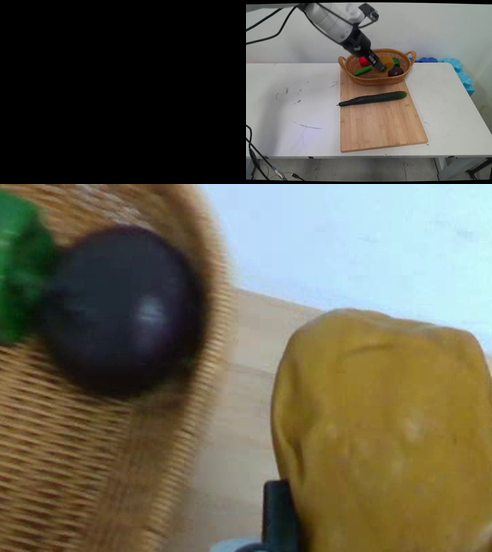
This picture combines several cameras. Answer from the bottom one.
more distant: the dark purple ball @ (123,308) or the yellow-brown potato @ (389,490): The dark purple ball.
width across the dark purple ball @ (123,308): 8 cm.
